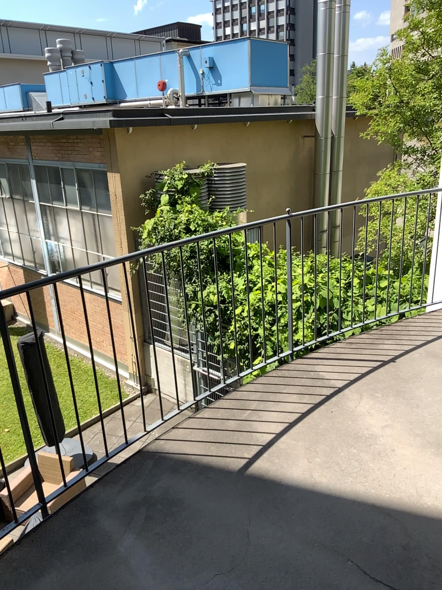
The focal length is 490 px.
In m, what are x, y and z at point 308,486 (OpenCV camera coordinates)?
(0.40, 0.90, 2.24)

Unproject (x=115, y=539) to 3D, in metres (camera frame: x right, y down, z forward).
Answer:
(-0.43, 1.02, 1.99)

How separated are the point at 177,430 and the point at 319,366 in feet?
3.69

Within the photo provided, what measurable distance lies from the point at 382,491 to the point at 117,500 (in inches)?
46.7

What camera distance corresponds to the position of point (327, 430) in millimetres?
2625

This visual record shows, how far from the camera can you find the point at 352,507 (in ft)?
6.92

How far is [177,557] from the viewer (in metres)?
1.90

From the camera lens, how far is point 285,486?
2246mm

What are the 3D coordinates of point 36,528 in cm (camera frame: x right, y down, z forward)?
(-77, 101, 206)

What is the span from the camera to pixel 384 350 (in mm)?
3492

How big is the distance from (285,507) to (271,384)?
104 centimetres

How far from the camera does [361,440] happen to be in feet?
8.32

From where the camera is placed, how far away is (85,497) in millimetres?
2217

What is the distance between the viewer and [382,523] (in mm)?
2021

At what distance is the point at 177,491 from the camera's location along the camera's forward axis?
224 cm
